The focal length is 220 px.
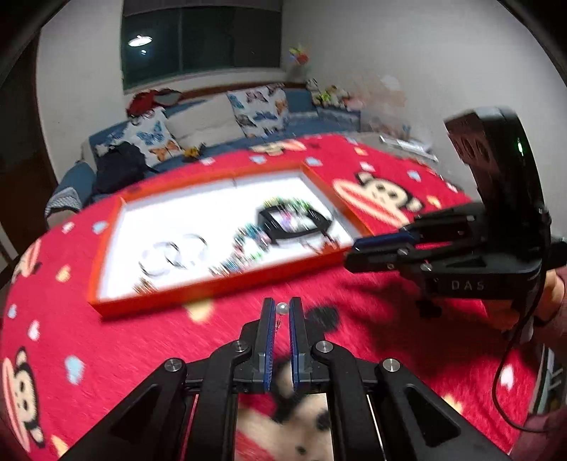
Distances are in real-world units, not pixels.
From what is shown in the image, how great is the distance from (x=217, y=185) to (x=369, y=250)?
250mm

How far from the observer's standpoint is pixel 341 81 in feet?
5.92

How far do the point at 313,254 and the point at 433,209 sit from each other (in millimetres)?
279

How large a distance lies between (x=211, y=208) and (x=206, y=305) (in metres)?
0.15

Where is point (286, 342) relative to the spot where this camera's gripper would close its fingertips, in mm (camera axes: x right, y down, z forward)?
(2, 43, 35)

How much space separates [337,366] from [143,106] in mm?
1978

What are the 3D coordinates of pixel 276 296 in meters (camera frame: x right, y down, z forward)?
(-0.007, 0.046, 0.199)

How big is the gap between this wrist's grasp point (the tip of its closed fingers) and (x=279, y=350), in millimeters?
56

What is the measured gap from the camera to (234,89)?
6.057ft

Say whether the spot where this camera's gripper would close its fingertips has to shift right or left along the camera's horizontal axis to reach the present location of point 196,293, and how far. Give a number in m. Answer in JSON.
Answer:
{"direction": "left", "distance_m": 0.077}

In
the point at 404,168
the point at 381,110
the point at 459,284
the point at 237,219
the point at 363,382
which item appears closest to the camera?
the point at 363,382

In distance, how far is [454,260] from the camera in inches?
3.97

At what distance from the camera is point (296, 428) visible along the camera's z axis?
113 mm

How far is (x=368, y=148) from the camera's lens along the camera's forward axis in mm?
521

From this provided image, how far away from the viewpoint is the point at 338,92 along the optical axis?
1.82 m

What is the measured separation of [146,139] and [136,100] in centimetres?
47.9

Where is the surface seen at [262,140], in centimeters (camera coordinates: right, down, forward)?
(-16.9, -82.5, 155.8)

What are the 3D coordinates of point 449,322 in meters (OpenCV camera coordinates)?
(0.173, 0.080, 0.170)

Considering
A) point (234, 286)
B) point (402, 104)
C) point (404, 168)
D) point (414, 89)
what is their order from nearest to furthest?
point (234, 286), point (404, 168), point (414, 89), point (402, 104)

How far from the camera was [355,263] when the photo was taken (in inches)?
6.41

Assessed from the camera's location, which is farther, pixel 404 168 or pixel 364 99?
pixel 364 99

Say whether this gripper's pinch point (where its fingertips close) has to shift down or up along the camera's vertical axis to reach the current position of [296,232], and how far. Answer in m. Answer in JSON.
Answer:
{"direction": "up", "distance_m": 0.050}

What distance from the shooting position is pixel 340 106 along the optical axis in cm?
186.0

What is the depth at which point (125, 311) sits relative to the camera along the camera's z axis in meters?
0.16

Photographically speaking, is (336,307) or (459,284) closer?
(459,284)

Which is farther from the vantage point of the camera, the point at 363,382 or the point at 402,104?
the point at 402,104

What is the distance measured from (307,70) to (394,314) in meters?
2.90
